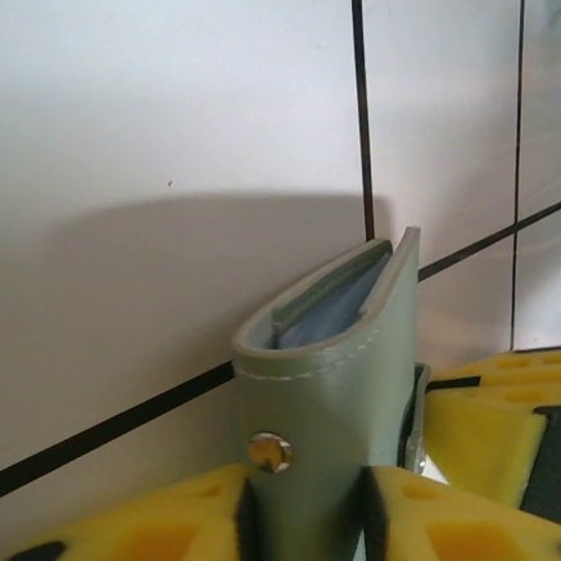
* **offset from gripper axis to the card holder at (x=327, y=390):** Right 2 millimetres, up 28 millimetres
